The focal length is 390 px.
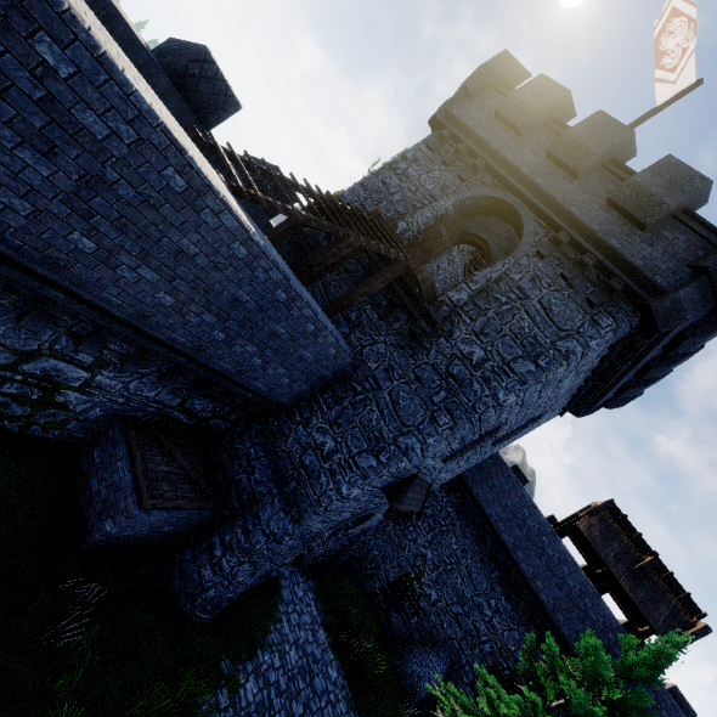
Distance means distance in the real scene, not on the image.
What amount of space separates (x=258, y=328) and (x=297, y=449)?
470cm

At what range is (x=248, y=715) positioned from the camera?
9.53 m

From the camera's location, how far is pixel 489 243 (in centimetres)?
1308

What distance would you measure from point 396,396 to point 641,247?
754 centimetres

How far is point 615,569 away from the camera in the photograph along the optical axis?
64.4ft

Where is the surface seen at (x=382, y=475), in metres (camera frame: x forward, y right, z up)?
(10.85, 0.65, -3.23)

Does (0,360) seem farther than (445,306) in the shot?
No

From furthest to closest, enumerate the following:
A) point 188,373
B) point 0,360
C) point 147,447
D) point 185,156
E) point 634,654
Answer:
1. point 634,654
2. point 147,447
3. point 188,373
4. point 0,360
5. point 185,156

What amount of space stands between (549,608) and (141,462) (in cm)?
2037

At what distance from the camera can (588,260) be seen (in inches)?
422

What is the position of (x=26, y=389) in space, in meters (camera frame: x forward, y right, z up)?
(7.19, -6.27, -0.58)

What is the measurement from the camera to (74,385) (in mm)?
7702

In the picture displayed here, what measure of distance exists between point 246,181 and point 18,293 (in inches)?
245

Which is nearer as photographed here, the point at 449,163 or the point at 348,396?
the point at 348,396

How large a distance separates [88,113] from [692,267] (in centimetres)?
1251

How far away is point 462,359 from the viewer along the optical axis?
11090 millimetres

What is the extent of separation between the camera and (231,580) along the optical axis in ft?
32.5

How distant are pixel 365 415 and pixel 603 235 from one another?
821 centimetres

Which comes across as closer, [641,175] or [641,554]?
[641,175]

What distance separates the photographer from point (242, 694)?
9.65 meters

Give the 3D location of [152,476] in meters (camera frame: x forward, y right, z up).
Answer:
(9.00, -4.80, -2.75)

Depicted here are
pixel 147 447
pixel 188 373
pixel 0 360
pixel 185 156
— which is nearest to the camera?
pixel 185 156

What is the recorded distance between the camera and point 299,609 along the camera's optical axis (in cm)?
1443
